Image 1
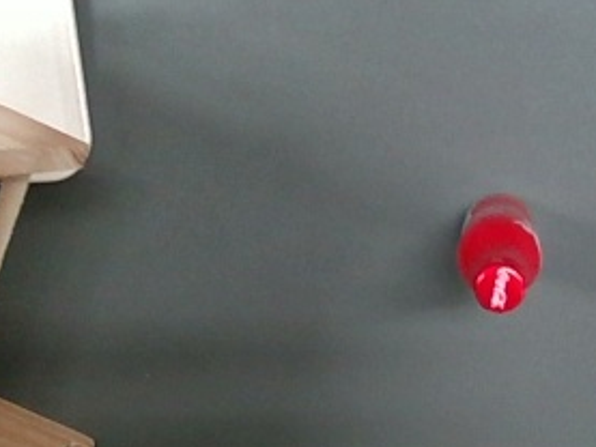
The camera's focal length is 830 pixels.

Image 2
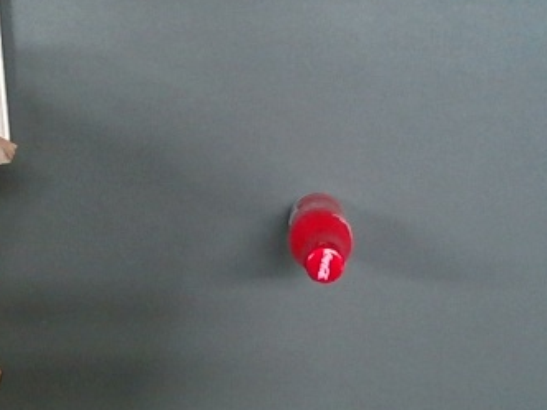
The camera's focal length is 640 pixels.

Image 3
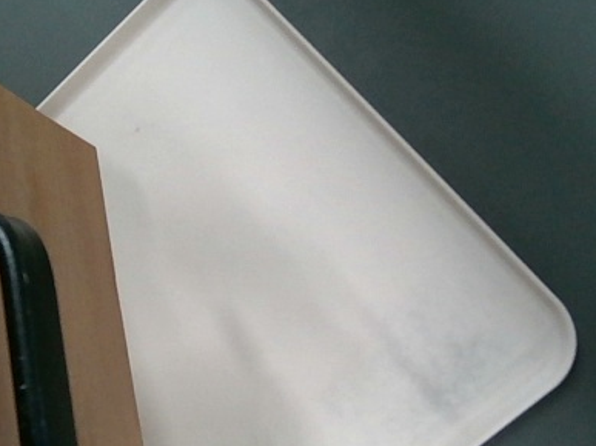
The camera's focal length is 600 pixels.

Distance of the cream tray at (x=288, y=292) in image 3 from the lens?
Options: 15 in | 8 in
15 in
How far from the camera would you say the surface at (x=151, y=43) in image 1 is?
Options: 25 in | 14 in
25 in
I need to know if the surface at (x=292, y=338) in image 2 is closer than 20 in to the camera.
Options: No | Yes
No
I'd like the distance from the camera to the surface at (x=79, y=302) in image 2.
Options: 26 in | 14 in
26 in
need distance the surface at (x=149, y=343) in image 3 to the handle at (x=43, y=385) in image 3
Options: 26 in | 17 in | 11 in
11 in
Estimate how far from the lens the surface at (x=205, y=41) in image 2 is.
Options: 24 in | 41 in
24 in
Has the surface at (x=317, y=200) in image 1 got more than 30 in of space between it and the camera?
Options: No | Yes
No
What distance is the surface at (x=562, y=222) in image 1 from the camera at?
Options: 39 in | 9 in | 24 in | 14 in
24 in
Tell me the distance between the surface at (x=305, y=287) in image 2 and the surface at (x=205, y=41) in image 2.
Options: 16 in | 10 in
10 in
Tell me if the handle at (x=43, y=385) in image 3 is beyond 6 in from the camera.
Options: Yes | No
No
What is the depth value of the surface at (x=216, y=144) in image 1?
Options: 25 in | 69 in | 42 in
25 in
